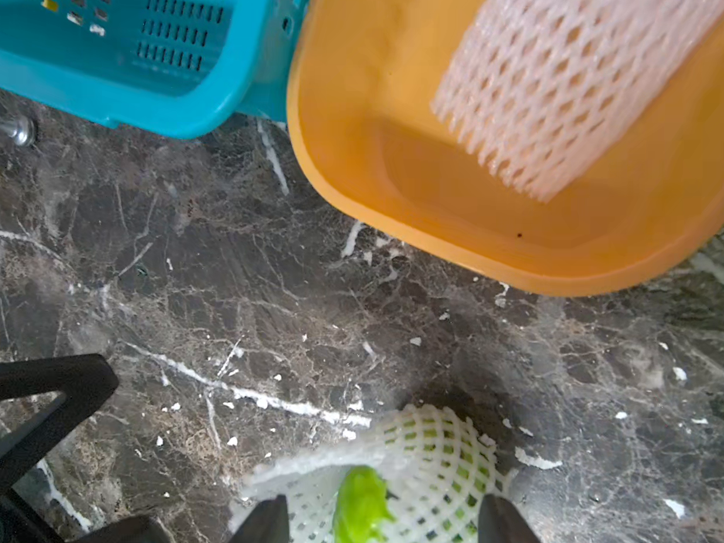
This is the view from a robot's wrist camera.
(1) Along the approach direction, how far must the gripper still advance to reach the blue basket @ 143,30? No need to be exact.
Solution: Approx. 0.27 metres.
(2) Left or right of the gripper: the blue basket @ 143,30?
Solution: Left.
